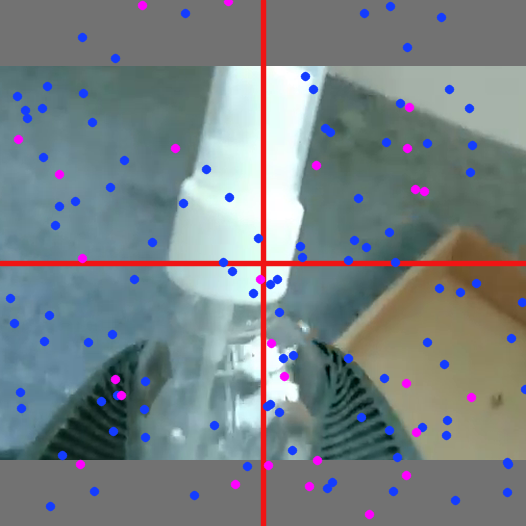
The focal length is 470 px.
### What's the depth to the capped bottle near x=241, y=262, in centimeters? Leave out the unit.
9.0

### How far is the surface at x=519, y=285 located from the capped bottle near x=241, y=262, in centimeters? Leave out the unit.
24.9

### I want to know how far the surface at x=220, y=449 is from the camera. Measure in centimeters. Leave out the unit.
10.2

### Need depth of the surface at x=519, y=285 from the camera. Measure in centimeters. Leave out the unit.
28.4

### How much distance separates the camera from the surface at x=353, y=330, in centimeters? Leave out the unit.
25.6

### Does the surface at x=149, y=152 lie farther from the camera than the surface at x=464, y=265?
yes

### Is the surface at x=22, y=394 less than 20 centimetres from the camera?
no

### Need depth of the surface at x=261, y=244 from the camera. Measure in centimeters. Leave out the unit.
9.0

